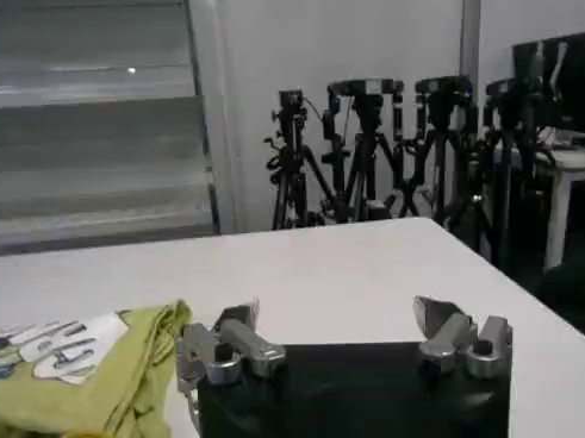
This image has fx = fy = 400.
Please tell me the depth of point (418, 49) as seen from the camera. Roughly is fine. 1.7 m
camera to point (385, 210) distance pls
Roughly is fine. 1.4 m
Find the distance between point (153, 35) and the camera. Roughly is fine. 1.5 m
From the camera, how far is point (175, 93)? Roughly is fine. 1.2 m
I wonder if point (81, 186) is further away from the camera than point (145, 294). yes
Range to point (491, 31)? Roughly is fine. 1.7 m
Please determine how far apart point (175, 93) and point (145, 294) are. Roughly is fine. 0.7 m
